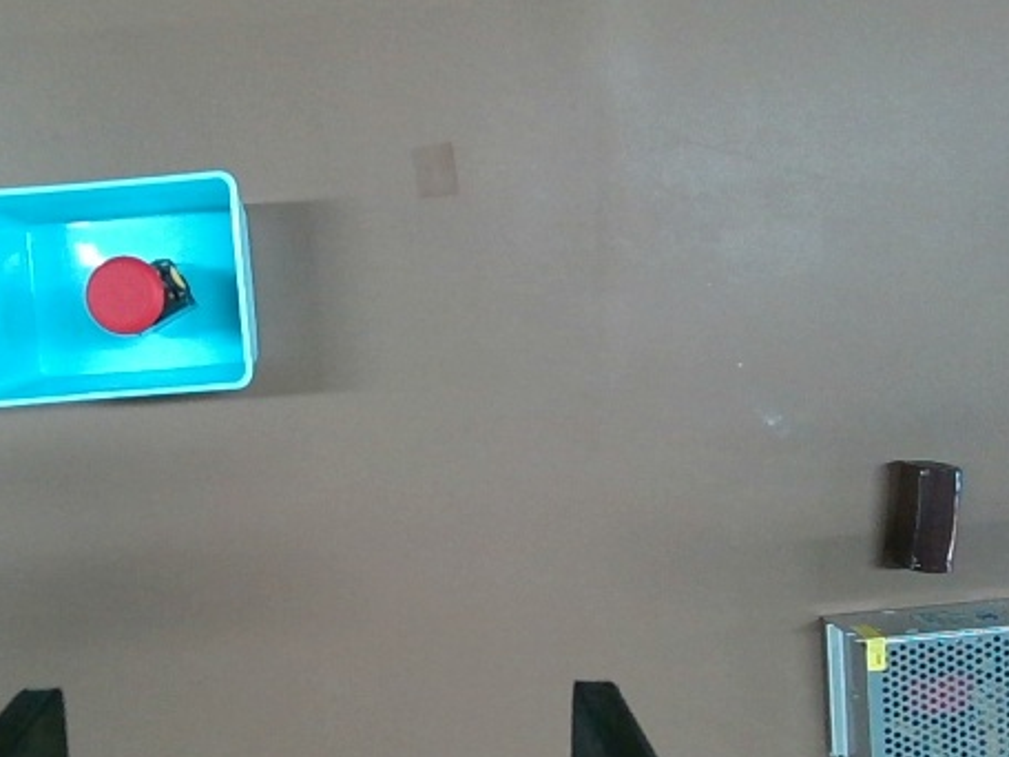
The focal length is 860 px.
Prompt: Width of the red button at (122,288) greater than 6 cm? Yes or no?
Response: no

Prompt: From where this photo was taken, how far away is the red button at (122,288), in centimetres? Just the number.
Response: 42.1

